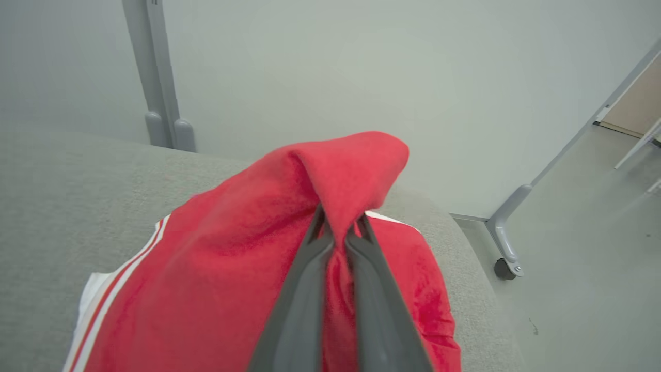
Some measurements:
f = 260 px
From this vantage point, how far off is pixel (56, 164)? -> approx. 0.259 metres
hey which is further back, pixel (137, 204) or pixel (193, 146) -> pixel (193, 146)
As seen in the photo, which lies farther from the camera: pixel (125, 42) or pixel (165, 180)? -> pixel (125, 42)
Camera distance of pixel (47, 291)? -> approx. 0.172 metres
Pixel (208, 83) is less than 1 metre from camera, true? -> yes
